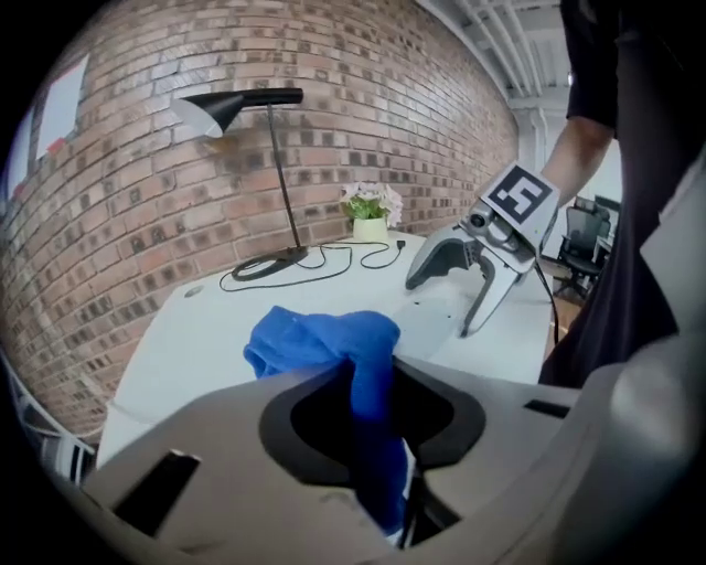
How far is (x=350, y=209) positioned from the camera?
1.728 feet

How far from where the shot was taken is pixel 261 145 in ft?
1.14

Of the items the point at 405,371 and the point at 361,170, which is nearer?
the point at 405,371

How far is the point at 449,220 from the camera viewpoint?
3.280 ft

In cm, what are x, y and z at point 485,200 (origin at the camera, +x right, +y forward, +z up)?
(13.0, 15.0, 8.2)

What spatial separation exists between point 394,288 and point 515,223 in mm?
200

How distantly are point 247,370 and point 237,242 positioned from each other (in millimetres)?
410

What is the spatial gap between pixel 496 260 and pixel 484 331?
0.294ft

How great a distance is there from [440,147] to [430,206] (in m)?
0.35

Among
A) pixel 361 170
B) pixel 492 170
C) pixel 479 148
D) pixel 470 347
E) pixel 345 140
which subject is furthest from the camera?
pixel 492 170

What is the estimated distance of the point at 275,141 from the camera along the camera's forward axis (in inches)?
12.41

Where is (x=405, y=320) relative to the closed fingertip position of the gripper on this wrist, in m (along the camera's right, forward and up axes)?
(0.043, 0.103, -0.007)

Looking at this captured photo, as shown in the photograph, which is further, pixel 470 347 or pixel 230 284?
pixel 230 284

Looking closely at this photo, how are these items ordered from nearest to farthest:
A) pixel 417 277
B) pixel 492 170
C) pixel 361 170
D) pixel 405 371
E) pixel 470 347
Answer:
pixel 405 371 < pixel 470 347 < pixel 417 277 < pixel 361 170 < pixel 492 170

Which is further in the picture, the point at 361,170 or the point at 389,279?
the point at 361,170

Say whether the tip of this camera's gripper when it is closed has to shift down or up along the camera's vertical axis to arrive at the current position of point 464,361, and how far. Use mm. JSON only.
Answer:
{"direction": "down", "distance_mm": 36}

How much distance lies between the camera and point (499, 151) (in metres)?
1.26

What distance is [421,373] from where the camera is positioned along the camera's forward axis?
0.07m

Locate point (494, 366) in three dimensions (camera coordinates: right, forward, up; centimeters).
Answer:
(13.0, 13.2, -9.4)

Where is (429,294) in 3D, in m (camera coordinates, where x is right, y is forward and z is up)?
(0.103, 0.263, -0.031)

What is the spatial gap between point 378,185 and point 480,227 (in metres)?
0.43

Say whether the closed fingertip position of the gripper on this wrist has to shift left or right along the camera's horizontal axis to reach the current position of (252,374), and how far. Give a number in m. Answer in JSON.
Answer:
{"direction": "left", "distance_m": 0.130}

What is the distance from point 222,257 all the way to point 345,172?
481 millimetres

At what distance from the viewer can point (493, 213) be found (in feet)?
0.49

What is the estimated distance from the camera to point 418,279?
21.5 cm

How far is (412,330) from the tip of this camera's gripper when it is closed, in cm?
9.8

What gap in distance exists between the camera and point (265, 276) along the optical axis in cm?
35.0
